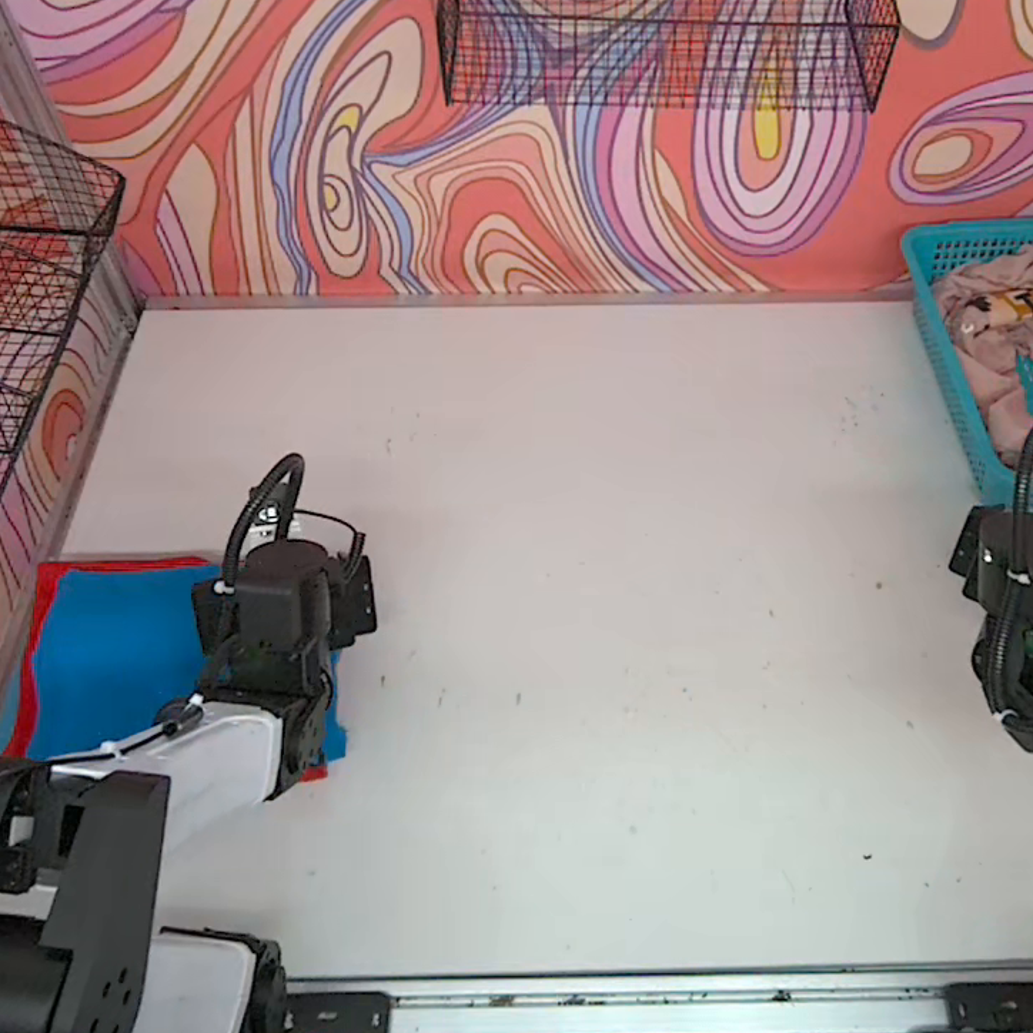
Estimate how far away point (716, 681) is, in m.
0.94
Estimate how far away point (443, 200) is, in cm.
118.1
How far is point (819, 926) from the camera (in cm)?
81.8
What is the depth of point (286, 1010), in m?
0.69
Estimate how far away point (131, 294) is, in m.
1.25
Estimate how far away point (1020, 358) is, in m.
1.17
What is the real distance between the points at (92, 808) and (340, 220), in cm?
83.4
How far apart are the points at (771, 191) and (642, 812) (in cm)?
68.0
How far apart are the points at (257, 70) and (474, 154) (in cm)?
23.4
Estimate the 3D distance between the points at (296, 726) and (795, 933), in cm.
42.8
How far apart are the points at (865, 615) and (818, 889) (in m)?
0.26
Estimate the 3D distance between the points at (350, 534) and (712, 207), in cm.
59.8
